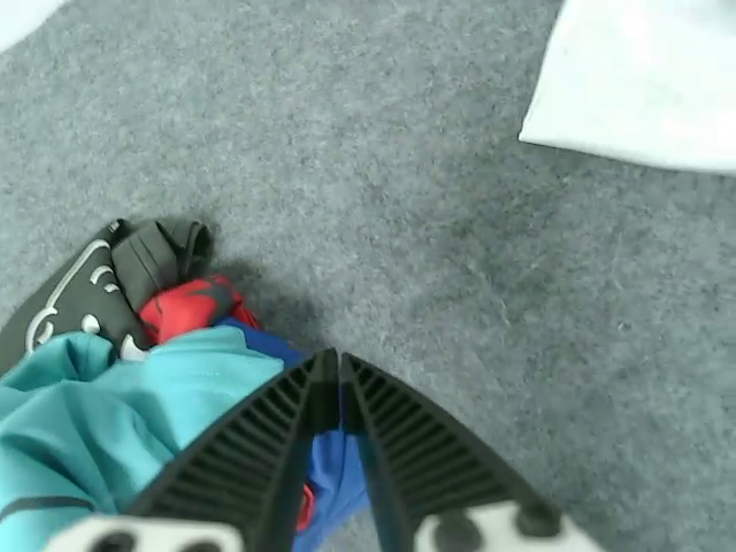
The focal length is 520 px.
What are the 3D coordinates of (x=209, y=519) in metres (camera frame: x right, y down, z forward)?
(-0.023, 0.036, 0.079)

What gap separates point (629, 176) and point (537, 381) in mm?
127

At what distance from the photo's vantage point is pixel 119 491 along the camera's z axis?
204mm

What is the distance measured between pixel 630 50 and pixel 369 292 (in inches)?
8.31

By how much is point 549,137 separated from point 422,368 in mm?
155

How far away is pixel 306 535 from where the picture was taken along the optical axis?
0.843 ft

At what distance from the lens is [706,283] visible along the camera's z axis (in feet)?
0.898

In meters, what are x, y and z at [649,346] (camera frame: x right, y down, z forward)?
(0.148, 0.036, 0.273)

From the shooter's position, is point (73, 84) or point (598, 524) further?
point (73, 84)

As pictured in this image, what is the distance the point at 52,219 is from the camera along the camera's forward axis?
1.212 ft

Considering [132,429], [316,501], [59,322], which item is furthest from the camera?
[59,322]

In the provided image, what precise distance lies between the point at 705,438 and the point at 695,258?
0.093m

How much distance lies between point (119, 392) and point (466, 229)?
20.2cm

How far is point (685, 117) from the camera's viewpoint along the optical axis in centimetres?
29.4

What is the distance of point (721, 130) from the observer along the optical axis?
0.946ft

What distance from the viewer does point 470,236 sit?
304mm

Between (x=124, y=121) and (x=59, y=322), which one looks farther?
(x=124, y=121)

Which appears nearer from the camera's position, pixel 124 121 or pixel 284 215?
pixel 284 215

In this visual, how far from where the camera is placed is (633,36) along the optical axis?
310 mm

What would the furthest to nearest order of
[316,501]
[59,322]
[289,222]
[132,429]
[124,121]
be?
[124,121] > [289,222] > [59,322] > [316,501] > [132,429]

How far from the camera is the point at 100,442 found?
0.206m

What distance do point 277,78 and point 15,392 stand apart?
0.806 feet

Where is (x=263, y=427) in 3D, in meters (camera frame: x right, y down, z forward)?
(-0.020, 0.029, 0.102)
